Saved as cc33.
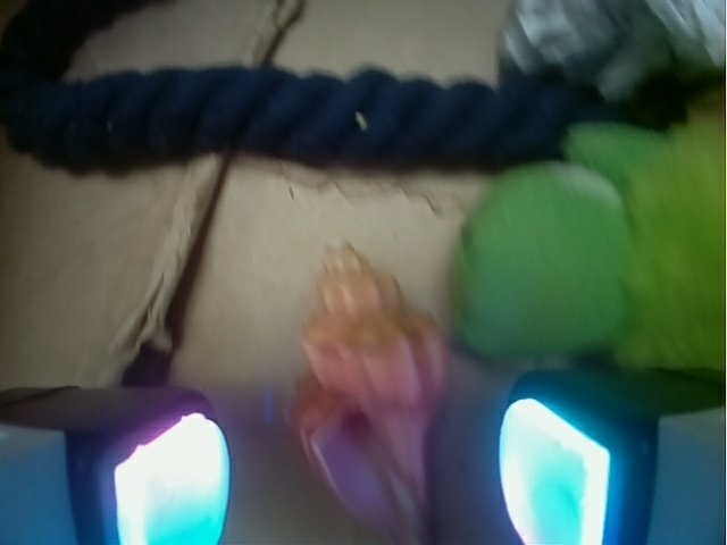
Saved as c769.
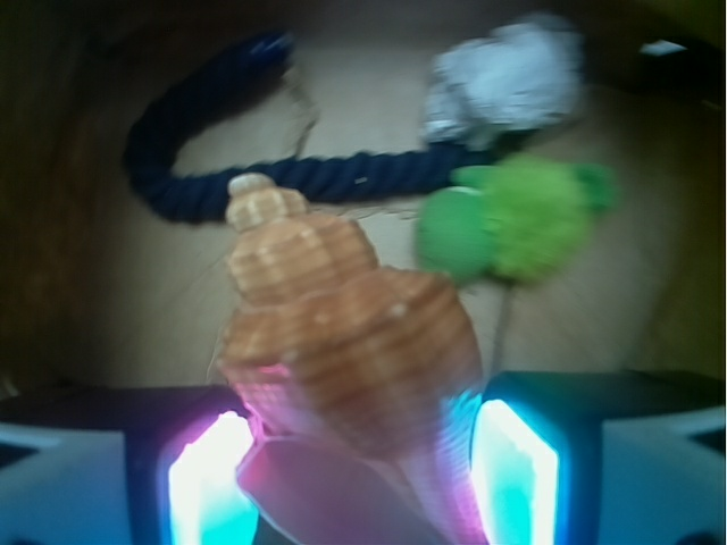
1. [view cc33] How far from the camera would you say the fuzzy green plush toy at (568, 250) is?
5.6 cm
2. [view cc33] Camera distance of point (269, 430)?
8.6 cm
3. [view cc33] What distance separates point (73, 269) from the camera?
9.1 cm
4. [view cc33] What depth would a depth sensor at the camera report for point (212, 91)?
7.5 cm
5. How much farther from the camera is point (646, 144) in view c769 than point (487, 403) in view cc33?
5.7 cm
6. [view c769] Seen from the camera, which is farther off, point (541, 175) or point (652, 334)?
Point (652, 334)
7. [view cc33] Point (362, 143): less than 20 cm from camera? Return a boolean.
True
